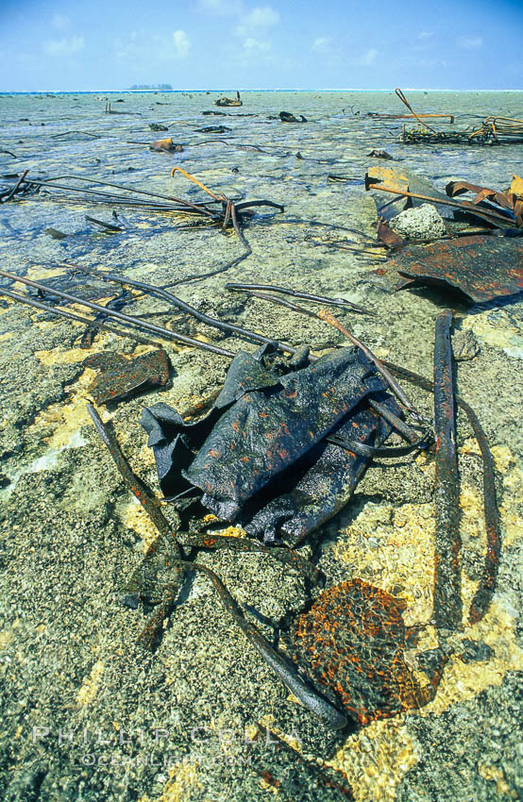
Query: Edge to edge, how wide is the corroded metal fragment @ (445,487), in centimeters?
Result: 5.5cm
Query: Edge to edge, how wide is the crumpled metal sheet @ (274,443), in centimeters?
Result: 60.4cm
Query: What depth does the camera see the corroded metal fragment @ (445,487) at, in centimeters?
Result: About 121.9cm from the camera.
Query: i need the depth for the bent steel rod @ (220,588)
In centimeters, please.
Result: Approximately 103.4cm.
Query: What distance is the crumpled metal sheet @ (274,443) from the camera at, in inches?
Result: Its depth is about 45.3in.
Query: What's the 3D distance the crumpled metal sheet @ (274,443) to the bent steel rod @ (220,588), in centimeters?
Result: My estimate is 33.9cm.
